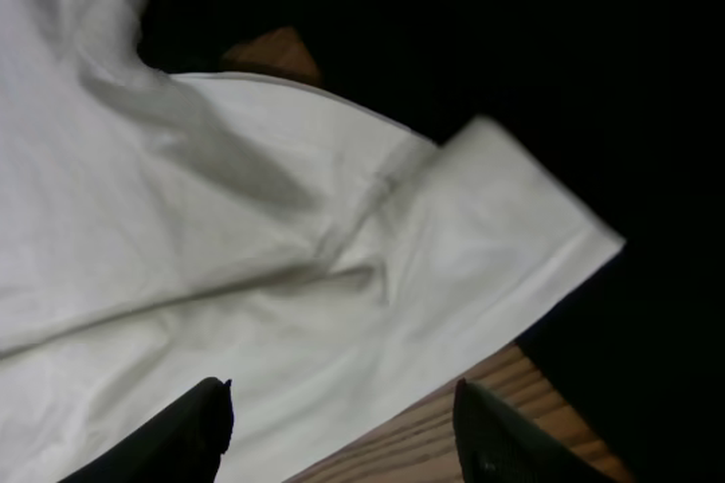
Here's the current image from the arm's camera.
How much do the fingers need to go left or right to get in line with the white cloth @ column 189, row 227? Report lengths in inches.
2.9 inches left to line up with the white cloth @ column 189, row 227.

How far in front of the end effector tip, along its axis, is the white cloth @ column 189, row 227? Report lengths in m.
0.121 metres more.

